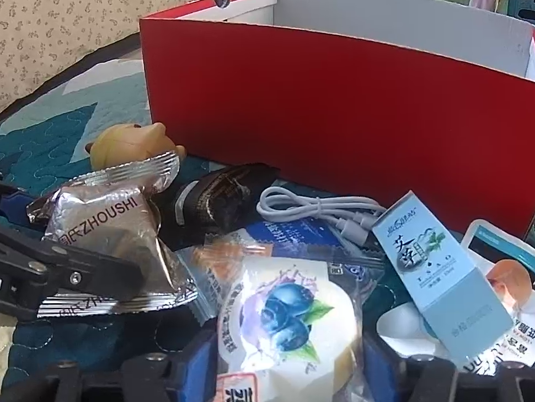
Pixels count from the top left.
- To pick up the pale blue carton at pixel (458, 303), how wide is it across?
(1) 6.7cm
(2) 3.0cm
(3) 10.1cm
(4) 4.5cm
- (2) 3.0cm
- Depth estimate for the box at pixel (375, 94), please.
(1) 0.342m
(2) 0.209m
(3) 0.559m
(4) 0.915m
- (2) 0.209m
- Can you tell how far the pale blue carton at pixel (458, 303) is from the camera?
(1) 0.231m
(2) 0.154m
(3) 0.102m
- (2) 0.154m
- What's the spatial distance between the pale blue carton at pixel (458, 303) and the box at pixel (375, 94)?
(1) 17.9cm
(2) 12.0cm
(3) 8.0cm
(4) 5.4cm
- (2) 12.0cm
